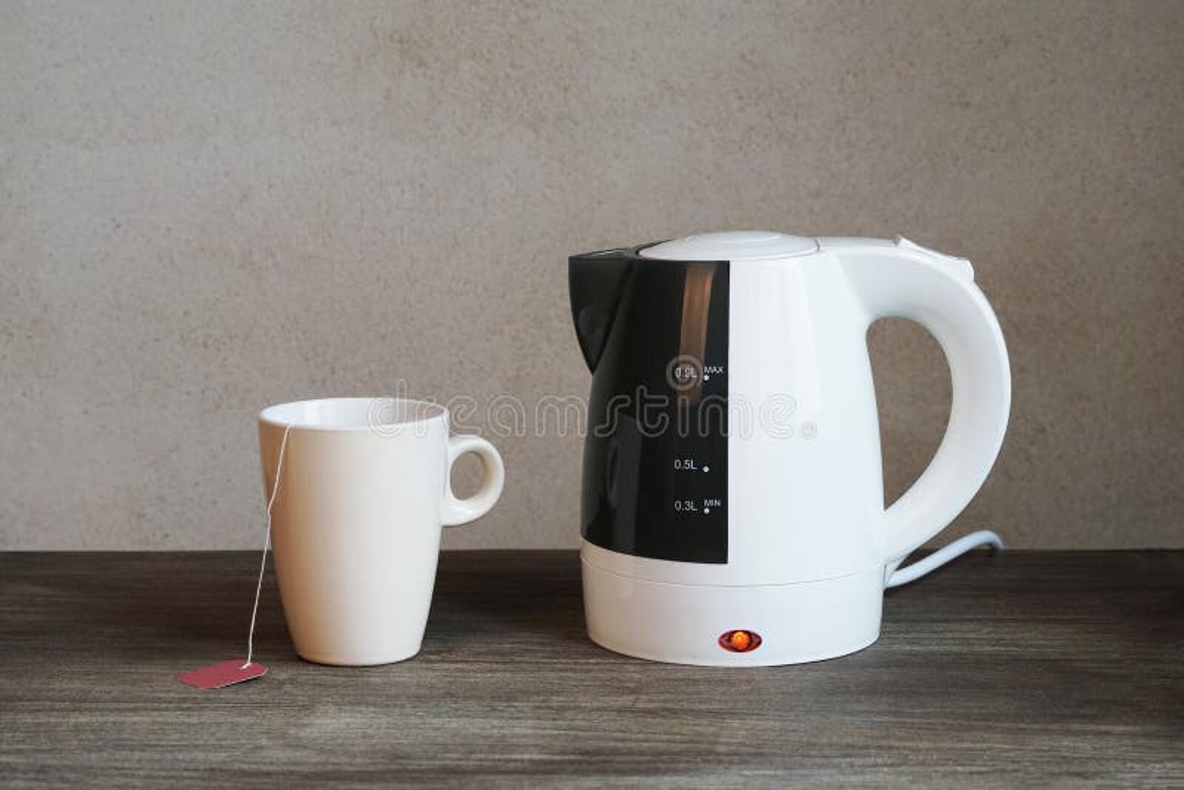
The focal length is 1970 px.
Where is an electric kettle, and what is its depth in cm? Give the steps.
Position in the image: (764, 441)
Opposite edges: (657, 660), (865, 240)
Size in the image = √((865 − 657)² + (660 − 240)²) = 469 px
True size ≈ 20.2 cm
Distance = focal length × true size ÷ size in the image = 1970 × 20.2 ÷ 469 = 84.8 cm
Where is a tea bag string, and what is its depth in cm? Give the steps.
Position in the image: (267, 546)
Opposite edges: (243, 667), (284, 428)
Size in the image = √((284 − 243)² + (667 − 428)²) = 242 px
True size ≈ 10.4 cm
Distance = focal length × true size ÷ size in the image = 1970 × 10.4 ÷ 242 = 84.7 cm
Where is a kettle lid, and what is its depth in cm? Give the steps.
Position in the image: (733, 246)
Opposite edges: (638, 253), (817, 243)
Size in the image = √((817 − 638)² + (253 − 243)²) = 179 px
True size ≈ 7.9 cm
Distance = focal length × true size ÷ size in the image = 1970 × 7.9 ÷ 179 = 86.9 cm
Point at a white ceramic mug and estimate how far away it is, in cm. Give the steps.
Position in the image: (363, 520)
Opposite edges: (345, 664), (381, 398)
Size in the image = √((381 − 345)² + (664 − 398)²) = 268 px
True size ≈ 11.4 cm
Distance = focal length × true size ÷ size in the image = 1970 × 11.4 ÷ 268 = 83.8 cm
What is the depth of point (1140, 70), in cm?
108.7
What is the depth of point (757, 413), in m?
0.839
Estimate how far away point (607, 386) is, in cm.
87.2
